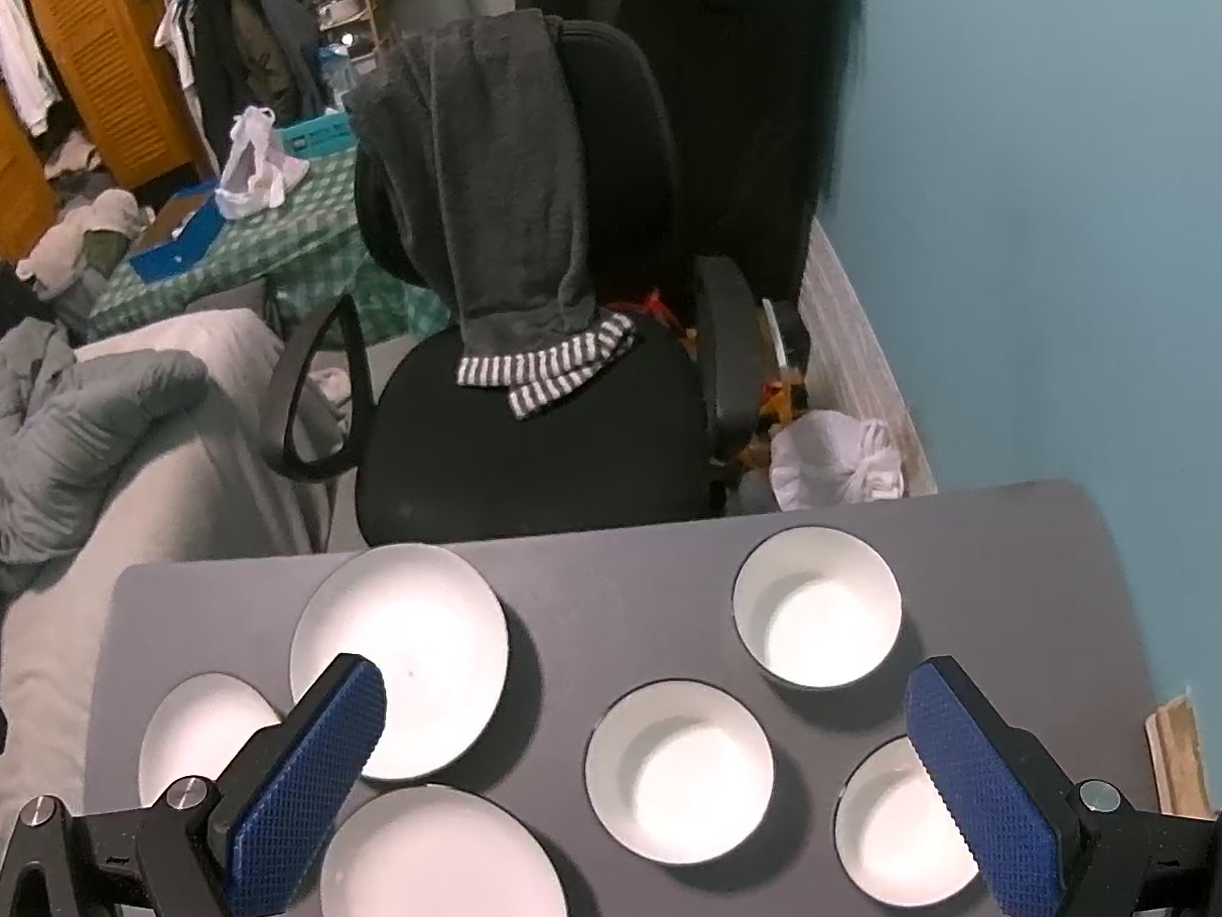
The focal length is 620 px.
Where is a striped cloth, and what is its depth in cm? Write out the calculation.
Pixel: (541, 379)
Edges: (489, 387), (630, 346)
Size in pixels = √((630 - 489)² + (387 - 346)²) = 147 px
Real size ≈ 20.2 cm
Depth = focal length · real size / size in pixels = 620 · 20.2 / 147 = 85.2 cm
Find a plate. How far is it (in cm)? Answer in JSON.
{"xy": [440, 897], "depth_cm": 33.0}
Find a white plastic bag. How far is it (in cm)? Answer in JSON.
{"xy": [256, 178], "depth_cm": 127.5}
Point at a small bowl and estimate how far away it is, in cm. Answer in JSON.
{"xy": [681, 761], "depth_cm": 37.4}
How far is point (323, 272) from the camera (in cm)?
133.0
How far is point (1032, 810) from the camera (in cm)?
6.2
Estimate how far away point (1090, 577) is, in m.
0.424
